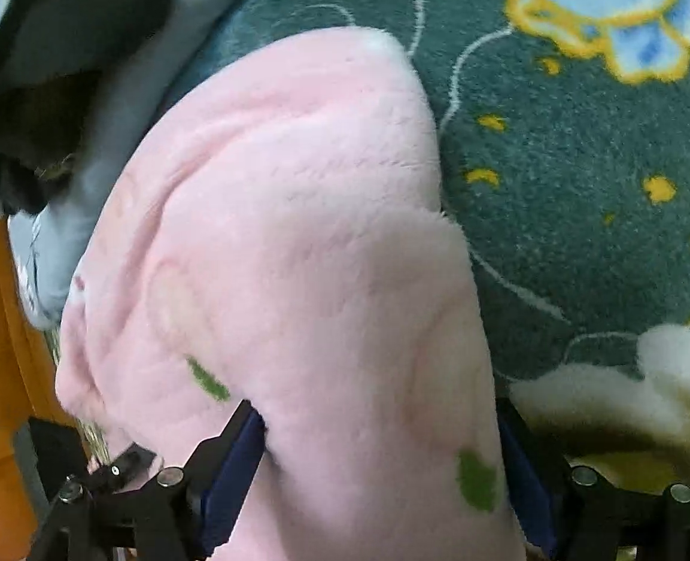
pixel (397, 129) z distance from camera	3.7 inches
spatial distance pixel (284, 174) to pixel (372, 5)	2.8 inches
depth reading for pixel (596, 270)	3.3 inches
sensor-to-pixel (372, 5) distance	4.1 inches
